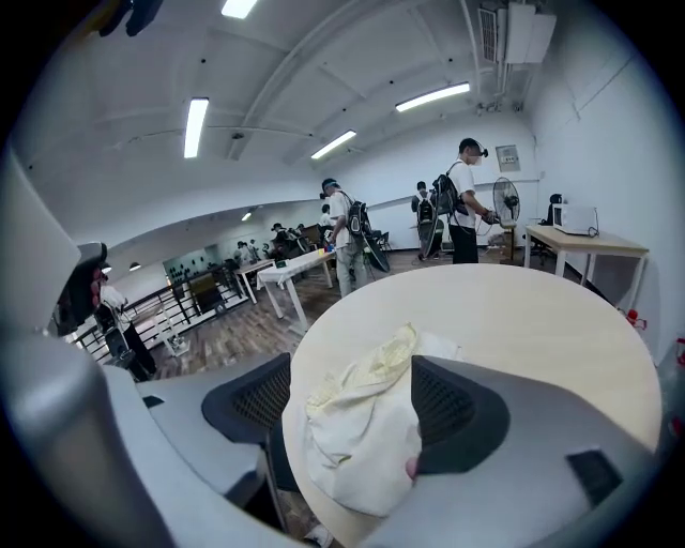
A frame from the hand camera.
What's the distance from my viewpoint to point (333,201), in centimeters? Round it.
roughly 171cm
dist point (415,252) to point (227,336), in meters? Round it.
roughly 5.02m
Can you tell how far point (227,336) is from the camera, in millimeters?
roughly 2272mm
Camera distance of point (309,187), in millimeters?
roughly 5295mm
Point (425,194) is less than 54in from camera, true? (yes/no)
no
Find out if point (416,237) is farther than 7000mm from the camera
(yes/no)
no
